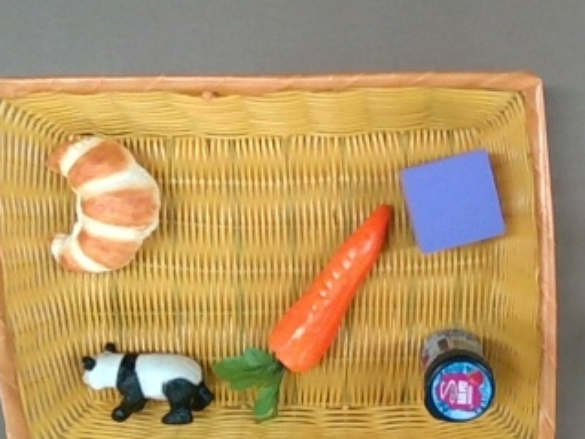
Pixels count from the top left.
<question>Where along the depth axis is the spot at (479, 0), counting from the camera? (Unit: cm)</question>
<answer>53.3 centimeters from the camera.</answer>
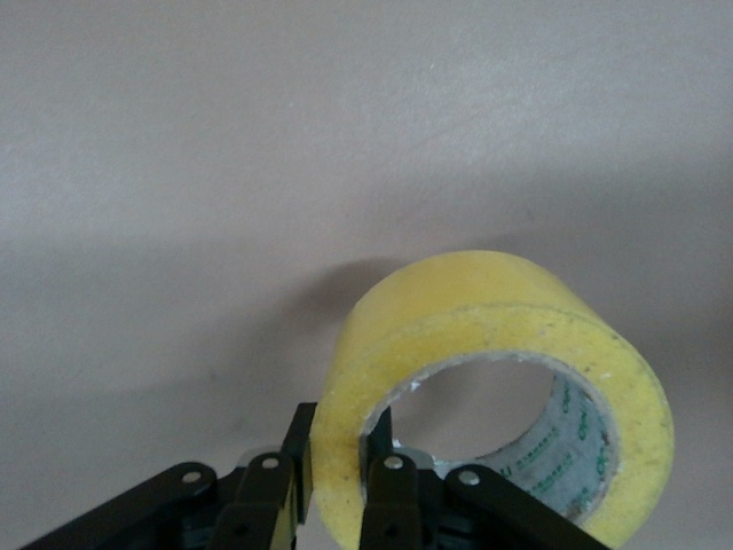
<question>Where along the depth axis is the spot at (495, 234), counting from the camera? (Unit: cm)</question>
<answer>23.7 centimeters from the camera.</answer>
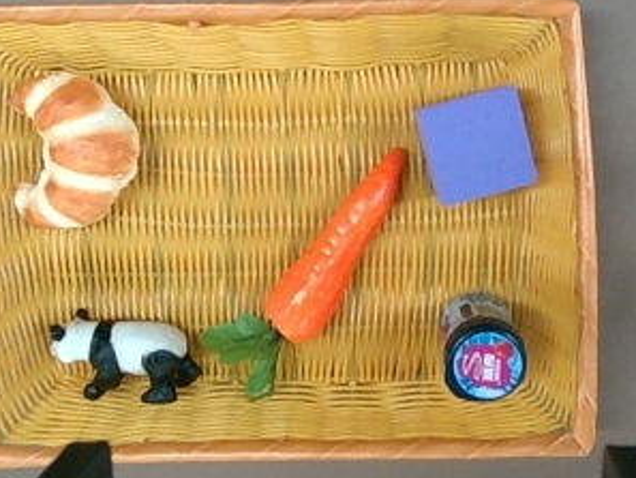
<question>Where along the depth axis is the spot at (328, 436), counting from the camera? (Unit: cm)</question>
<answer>54.3 centimeters from the camera.</answer>
